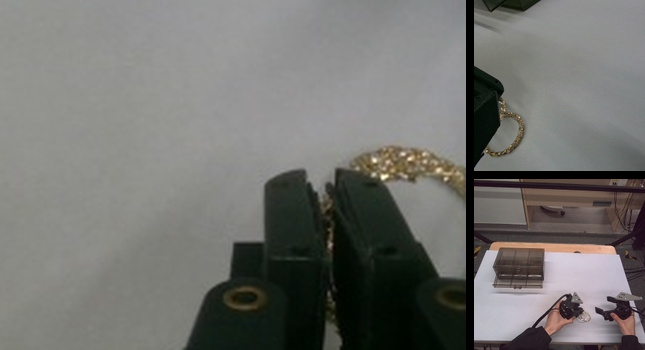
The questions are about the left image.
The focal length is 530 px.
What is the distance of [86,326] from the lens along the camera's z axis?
0.378 feet

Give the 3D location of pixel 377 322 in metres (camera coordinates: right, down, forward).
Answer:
(0.021, 0.022, 0.076)

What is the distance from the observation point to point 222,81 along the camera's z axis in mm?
147

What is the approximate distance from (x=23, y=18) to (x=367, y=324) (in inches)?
5.03

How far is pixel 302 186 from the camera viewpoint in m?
0.101

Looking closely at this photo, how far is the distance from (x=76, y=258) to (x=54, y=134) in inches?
1.33

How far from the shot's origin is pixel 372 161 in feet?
0.451

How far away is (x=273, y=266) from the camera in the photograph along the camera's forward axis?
0.078m

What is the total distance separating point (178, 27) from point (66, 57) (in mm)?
32

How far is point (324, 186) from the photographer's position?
13.4cm

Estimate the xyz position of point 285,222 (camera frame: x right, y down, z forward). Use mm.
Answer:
(9, 8, 87)

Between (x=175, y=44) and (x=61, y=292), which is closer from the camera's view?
(x=61, y=292)

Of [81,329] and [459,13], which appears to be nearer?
[81,329]

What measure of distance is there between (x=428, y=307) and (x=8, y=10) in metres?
0.139

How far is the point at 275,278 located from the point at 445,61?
0.108m

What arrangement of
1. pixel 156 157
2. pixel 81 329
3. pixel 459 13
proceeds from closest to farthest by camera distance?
pixel 81 329 < pixel 156 157 < pixel 459 13

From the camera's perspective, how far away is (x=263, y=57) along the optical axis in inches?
5.98

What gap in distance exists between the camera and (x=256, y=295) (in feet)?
0.237

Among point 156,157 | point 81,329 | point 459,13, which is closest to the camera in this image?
point 81,329

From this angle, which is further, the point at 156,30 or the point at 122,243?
the point at 156,30

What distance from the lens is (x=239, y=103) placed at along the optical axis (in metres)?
0.144

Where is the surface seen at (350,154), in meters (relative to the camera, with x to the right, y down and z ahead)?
(0.032, -0.005, 0.139)
